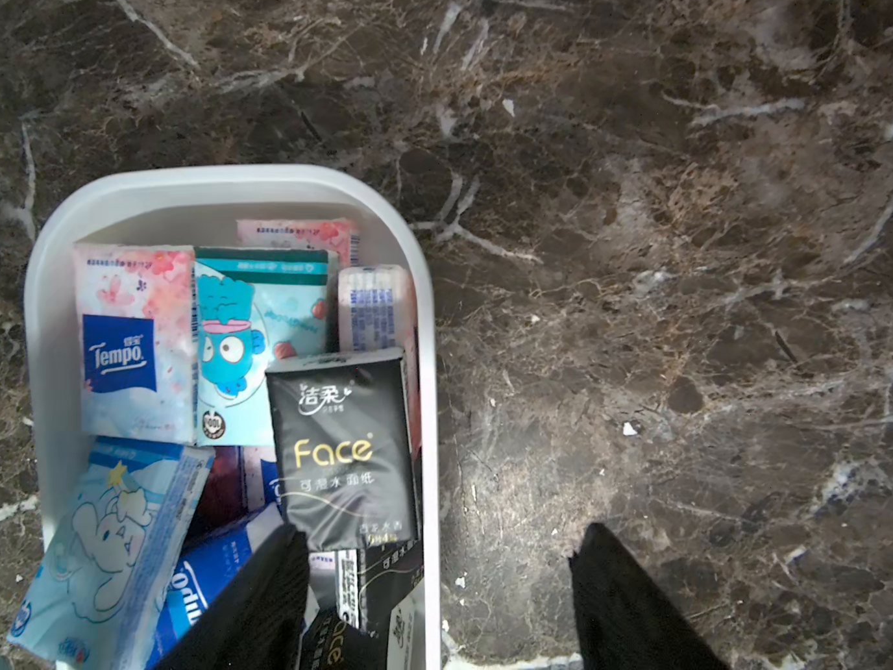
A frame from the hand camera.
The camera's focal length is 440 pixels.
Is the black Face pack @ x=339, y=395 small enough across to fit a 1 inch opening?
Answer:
No.
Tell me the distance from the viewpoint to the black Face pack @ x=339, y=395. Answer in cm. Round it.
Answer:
15 centimeters.
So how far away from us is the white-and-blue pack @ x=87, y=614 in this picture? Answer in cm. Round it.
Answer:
16 centimeters.
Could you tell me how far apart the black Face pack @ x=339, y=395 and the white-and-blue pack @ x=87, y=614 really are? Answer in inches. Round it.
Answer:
5 inches.
